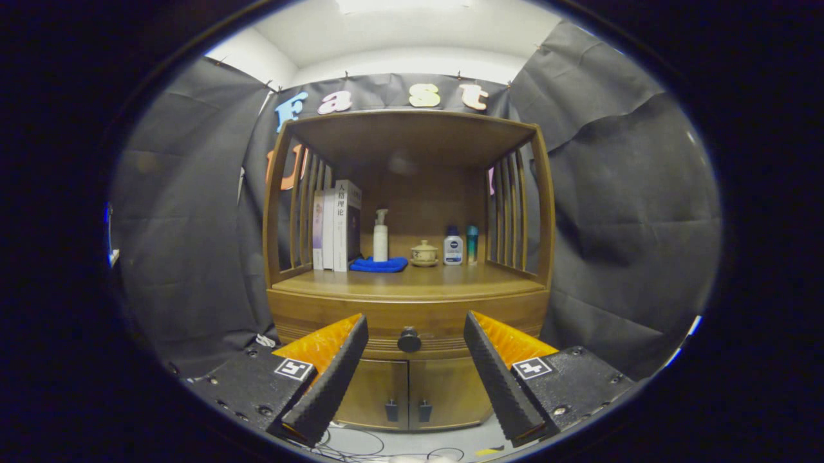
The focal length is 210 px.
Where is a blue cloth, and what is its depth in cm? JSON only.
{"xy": [393, 265], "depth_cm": 53.6}
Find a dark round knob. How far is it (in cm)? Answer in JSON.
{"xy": [410, 341], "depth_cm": 28.8}
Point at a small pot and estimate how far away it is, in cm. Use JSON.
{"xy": [425, 253], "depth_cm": 60.8}
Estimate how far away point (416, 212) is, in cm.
68.2
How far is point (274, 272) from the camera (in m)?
0.325
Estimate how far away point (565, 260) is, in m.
0.769
